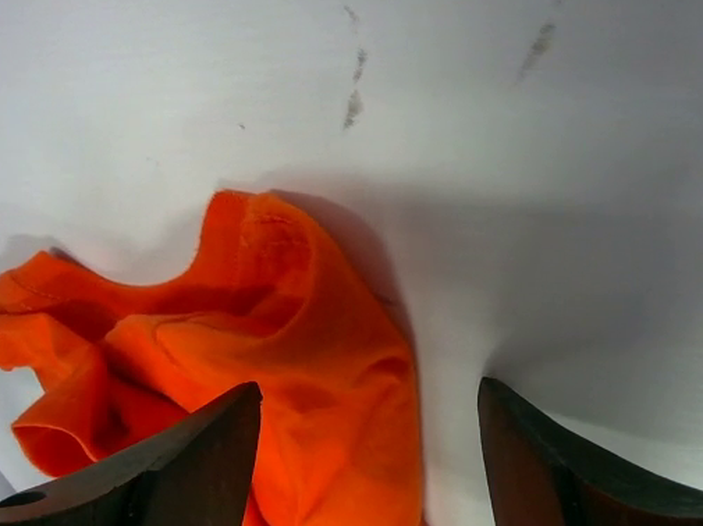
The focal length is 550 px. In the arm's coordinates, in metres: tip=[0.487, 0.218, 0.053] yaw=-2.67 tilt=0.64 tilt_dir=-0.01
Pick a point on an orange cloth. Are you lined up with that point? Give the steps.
Orange cloth: pixel (272, 309)
Spot straight below the gripper: (389, 370)
Offset right in the picture ~ -0.041 m
Offset up in the picture ~ 0.008 m
Picture right, in the arm's axes = (cos(yaw), sin(yaw)) = (cos(-2.67), sin(-2.67)) = (-0.891, -0.454)
Picture up, in the arm's axes = (-sin(yaw), cos(yaw)) = (0.454, -0.891)
Move = offset right * picture right + offset up * picture up = -0.041 * (-0.891, -0.454) + 0.008 * (0.454, -0.891) = (0.040, 0.011) m
Target = tip + move = (0.487, 0.218) + (0.040, 0.011) = (0.527, 0.229) m
Distance to move = sqrt(0.040**2 + 0.011**2) = 0.041 m
Lined up (within 0.02 m)? 0.041 >= 0.02, so no
